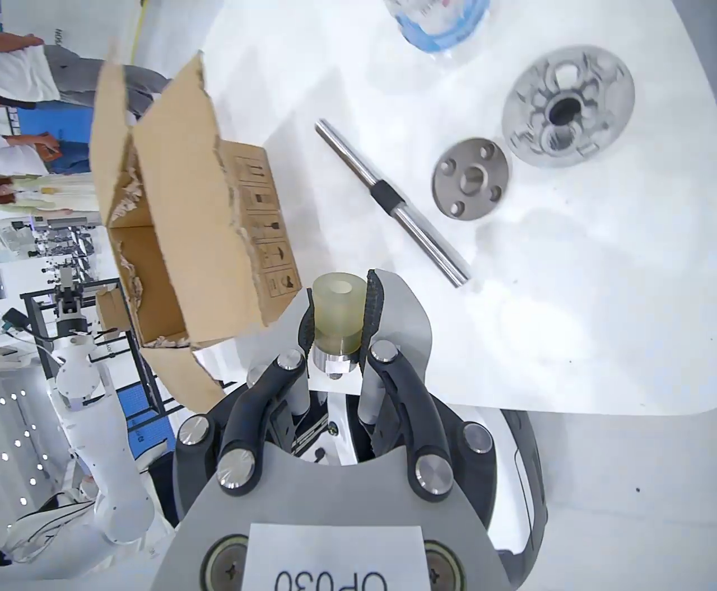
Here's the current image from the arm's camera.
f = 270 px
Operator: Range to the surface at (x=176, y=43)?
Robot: 178.1 cm
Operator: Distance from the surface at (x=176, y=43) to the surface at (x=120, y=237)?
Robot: 222.6 cm
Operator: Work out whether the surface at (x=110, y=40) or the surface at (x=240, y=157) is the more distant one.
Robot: The surface at (x=110, y=40)
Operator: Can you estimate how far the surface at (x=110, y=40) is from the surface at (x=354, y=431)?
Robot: 387.4 cm
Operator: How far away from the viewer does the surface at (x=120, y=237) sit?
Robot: 49.9 cm
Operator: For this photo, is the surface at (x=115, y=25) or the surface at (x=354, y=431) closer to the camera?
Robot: The surface at (x=354, y=431)
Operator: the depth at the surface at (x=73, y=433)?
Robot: 51.3 cm
